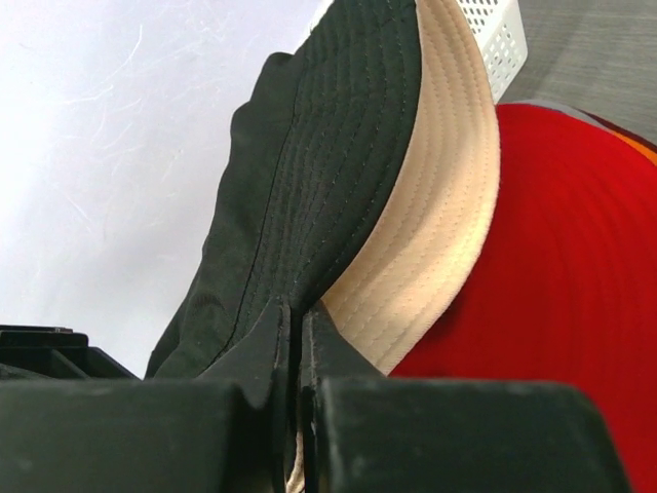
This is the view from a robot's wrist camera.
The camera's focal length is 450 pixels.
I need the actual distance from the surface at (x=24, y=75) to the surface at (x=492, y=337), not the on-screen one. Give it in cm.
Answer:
68.8 cm
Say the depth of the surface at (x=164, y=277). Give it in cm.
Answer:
82.4 cm
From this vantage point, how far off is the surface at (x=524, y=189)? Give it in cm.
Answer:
19.7 cm
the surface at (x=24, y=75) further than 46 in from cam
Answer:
no
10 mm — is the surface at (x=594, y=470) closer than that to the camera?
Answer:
no
